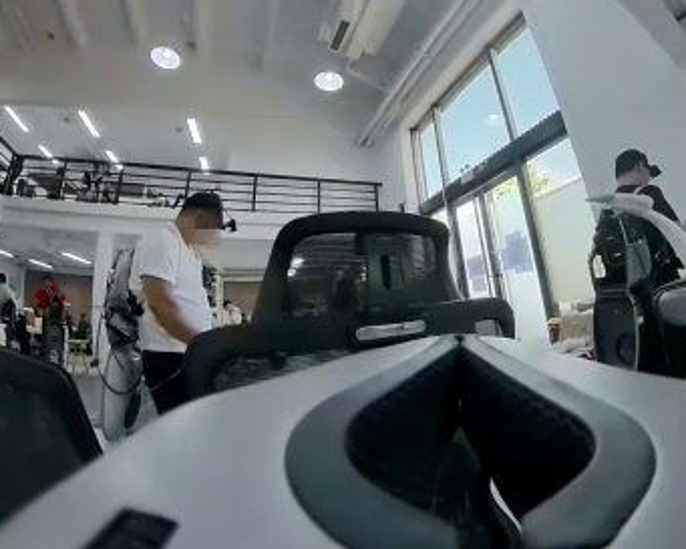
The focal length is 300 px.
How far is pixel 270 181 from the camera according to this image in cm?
566.5

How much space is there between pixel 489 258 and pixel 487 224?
1.571ft

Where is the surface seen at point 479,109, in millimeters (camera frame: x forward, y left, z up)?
(3600, -1866, 2350)

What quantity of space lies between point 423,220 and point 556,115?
315.7 cm

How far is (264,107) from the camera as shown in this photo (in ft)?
18.05

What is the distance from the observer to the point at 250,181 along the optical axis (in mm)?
5610

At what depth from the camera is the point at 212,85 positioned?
17.172ft

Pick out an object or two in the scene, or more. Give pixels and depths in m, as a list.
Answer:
- office chair [359, 268]: 0.423 m

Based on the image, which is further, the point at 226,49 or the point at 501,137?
the point at 226,49

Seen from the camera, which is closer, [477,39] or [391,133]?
[477,39]

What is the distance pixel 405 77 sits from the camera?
4.18m

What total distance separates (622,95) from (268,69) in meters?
5.97

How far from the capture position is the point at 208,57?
16.728 ft

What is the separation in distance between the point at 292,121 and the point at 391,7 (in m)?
2.94

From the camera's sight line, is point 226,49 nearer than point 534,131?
No

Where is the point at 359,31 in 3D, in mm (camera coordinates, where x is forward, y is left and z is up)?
(3785, 14, 3648)

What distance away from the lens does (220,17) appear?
13.757 ft

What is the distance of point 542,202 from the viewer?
285.5 cm
